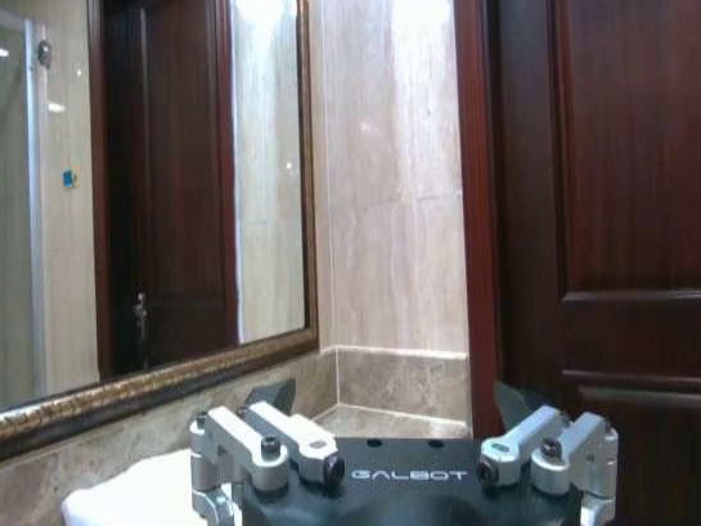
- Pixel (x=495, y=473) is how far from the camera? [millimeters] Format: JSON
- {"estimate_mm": 118}
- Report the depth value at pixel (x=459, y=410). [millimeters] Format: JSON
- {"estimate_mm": 981}
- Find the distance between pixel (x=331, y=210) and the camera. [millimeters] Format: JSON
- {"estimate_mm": 1184}
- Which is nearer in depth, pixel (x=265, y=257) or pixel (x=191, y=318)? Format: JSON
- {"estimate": "pixel (x=265, y=257)"}
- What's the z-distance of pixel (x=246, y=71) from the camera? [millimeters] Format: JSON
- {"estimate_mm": 1341}
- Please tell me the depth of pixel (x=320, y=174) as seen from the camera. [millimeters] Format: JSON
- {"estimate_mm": 1182}
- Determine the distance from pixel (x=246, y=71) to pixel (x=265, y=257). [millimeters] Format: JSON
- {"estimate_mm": 452}
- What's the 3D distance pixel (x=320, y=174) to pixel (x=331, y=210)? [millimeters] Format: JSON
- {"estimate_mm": 81}
